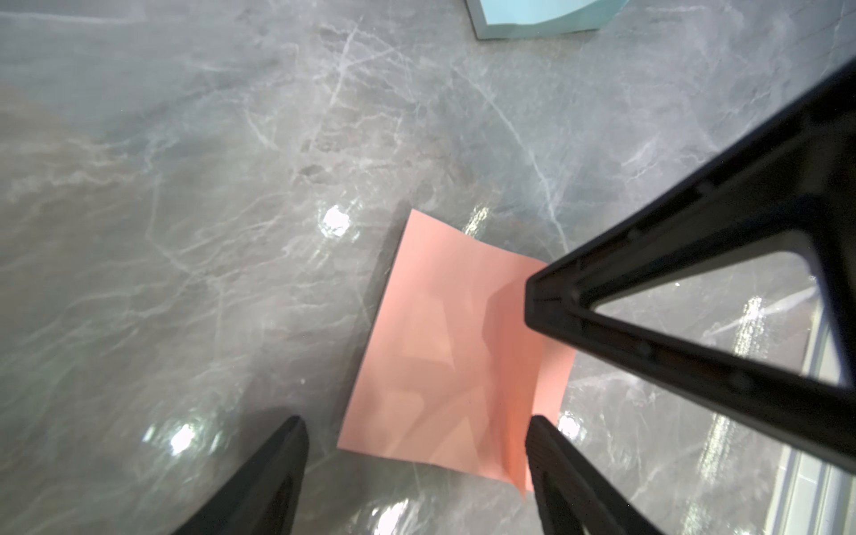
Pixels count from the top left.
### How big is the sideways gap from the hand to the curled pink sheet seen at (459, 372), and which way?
It comes to 0.6 inches right.

